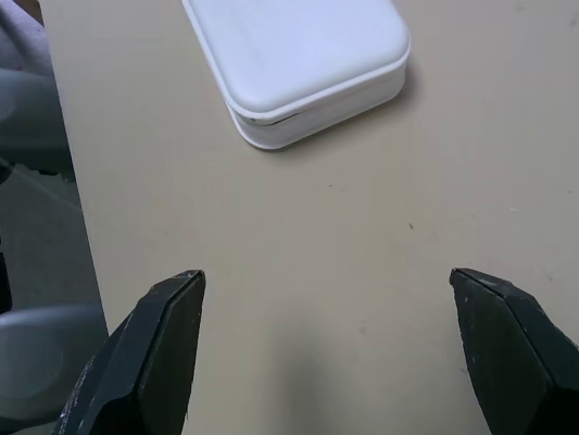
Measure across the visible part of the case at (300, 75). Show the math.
Real size ≈ 8.9 cm
Edge pixels: (213, 75), (404, 75)
Apparent size = 404 - 213 = 191 px
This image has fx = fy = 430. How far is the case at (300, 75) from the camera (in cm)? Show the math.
Depth = focal length * real size / apparent size = 430 * 8.9 / 191 = 20.0 cm
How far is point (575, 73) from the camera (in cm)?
20.0
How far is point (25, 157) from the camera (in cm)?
39.7
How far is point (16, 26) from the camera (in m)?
1.16
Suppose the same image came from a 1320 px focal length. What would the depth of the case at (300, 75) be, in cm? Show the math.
Depth = focal length * real size / apparent size = 1320 * 8.9 / 191 = 61.5 cm
